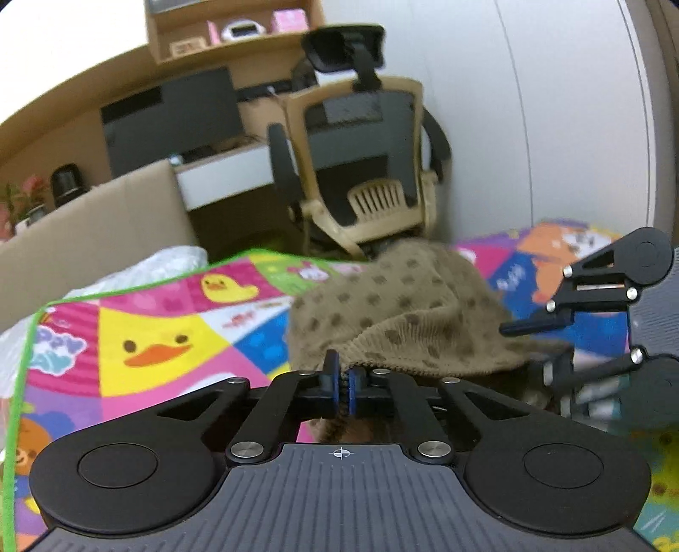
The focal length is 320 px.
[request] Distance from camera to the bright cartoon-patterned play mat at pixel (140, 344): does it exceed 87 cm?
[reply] no
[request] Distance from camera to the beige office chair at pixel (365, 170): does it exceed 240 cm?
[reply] no
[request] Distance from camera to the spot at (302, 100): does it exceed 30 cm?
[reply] yes
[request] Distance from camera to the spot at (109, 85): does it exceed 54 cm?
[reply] yes
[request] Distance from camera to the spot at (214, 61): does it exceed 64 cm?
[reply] yes
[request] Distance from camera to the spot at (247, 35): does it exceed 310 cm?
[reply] no
